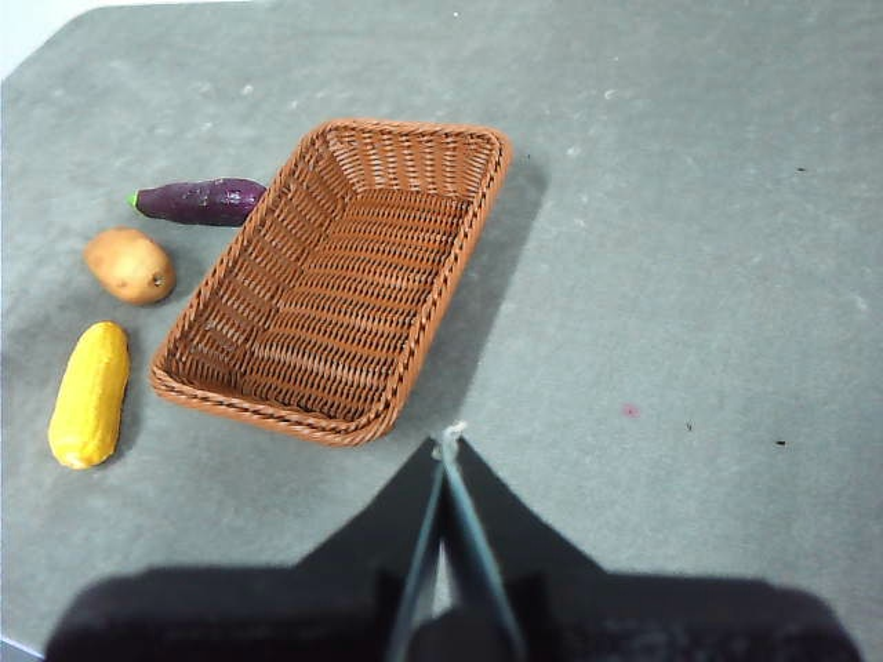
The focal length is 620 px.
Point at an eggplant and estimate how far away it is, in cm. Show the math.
Pixel: (203, 200)
Opposite edges: (200, 182), (200, 224)
Span in the image = 224 − 182 = 42 px
True span ≈ 3.9 cm
Depth = focal length × true span ÷ span in the image = 620 × 3.9 ÷ 42 = 57.6 cm
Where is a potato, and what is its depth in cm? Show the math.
Pixel: (130, 265)
Opposite edges: (97, 233), (163, 298)
Span in the image = √((163 − 97)² + (298 − 233)²) = 93 px
True span ≈ 7.9 cm
Depth = focal length × true span ÷ span in the image = 620 × 7.9 ÷ 93 = 52.7 cm
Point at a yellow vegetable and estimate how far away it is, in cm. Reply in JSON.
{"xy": [91, 393], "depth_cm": 47.2}
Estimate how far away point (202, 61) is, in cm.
79.1
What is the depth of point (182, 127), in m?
0.713
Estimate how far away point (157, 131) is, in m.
0.720
